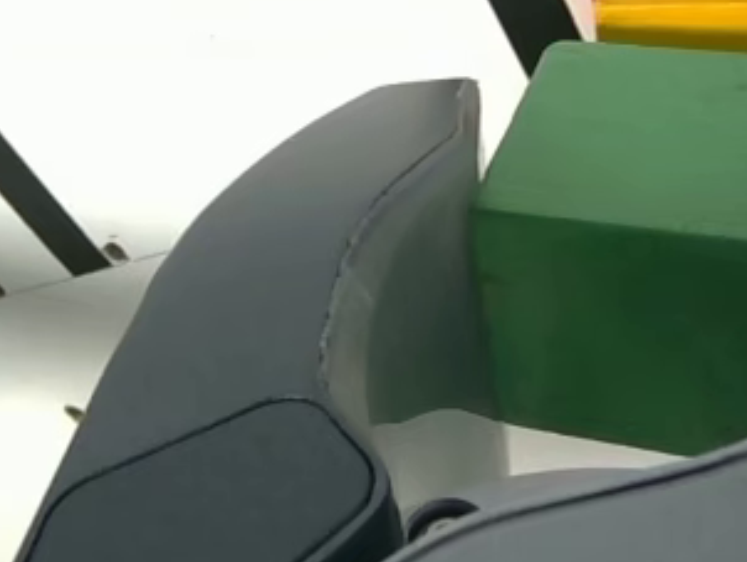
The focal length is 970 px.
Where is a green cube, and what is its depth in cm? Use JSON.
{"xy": [654, 214], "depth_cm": 10.2}
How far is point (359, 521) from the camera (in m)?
0.07
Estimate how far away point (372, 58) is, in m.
0.26
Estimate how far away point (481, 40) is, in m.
0.25
